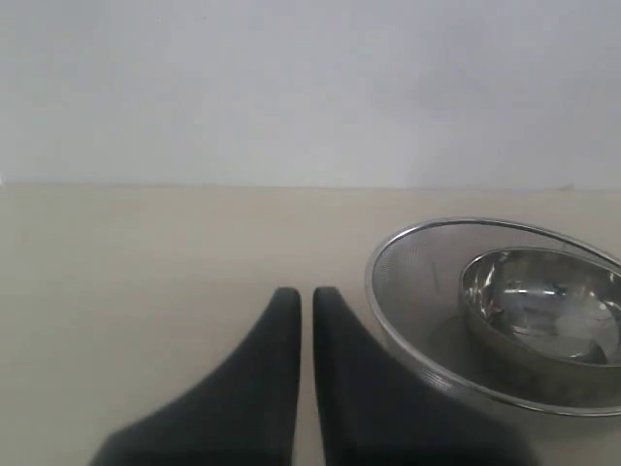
(1) Identify the one closer to the camera: the point at (546, 413) or the point at (468, 368).
Solution: point at (546, 413)
(2) camera to the point at (556, 172) distance pls
Give it in metres. Just the number.
Solution: 0.636
(3) distance camera the point at (375, 231)
Give it in metres. Just the number.
Solution: 0.530
